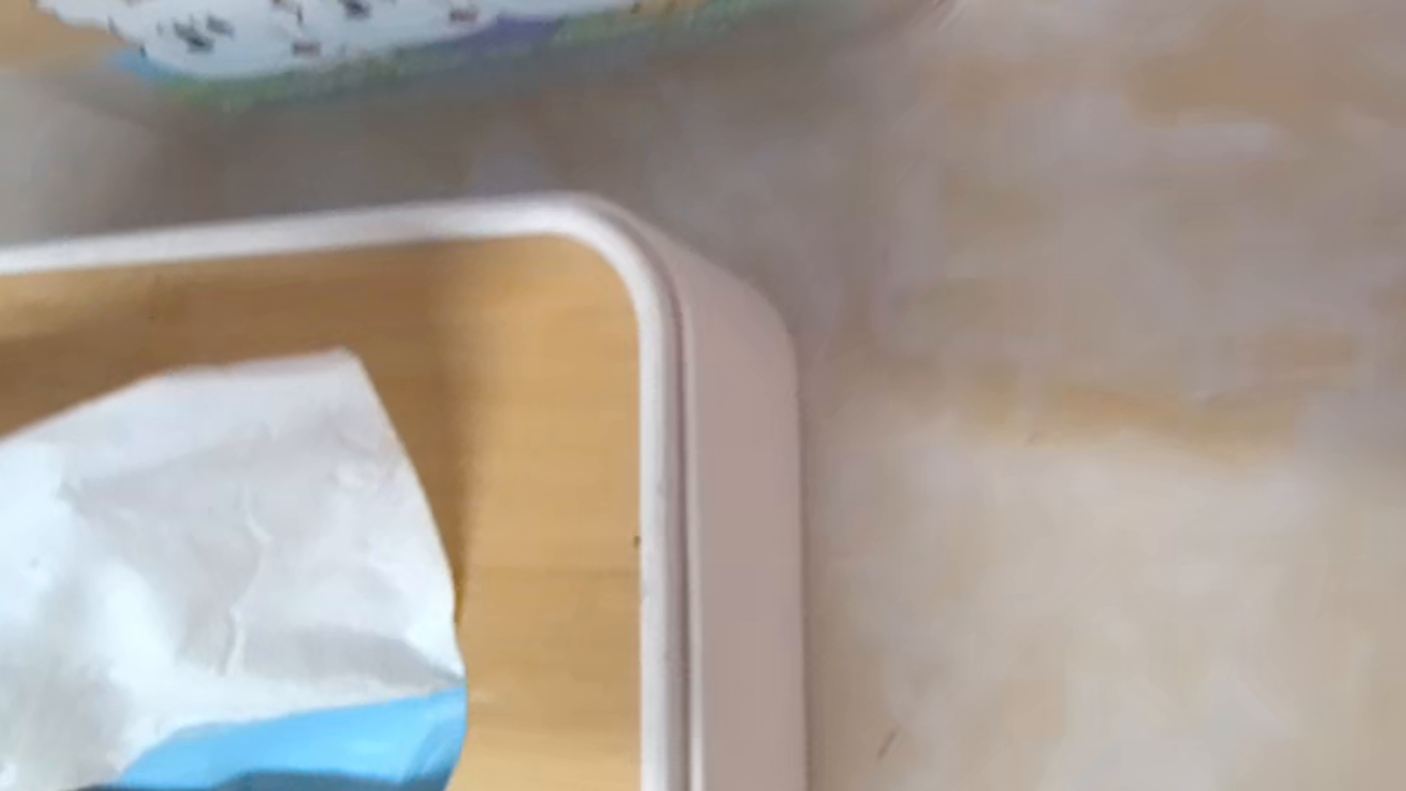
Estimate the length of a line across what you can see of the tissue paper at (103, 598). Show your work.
Physical span ≈ 4.6 cm
Edge pixels: (83, 405), (122, 774)
Span in the image = sqrt((122 - 83)^2 + (774 - 405)^2) = 371 px
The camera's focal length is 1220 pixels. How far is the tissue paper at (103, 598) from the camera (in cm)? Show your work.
Distance from the camera = focal length * physical span / span in the image = 1220 * 4.6 / 371 = 15.1 cm
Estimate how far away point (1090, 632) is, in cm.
19.1
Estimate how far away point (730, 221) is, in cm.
22.0
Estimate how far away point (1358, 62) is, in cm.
19.3
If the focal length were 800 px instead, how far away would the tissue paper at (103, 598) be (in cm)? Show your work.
Distance from the camera = focal length * physical span / span in the image = 800 * 4.6 / 371 = 9.9 cm
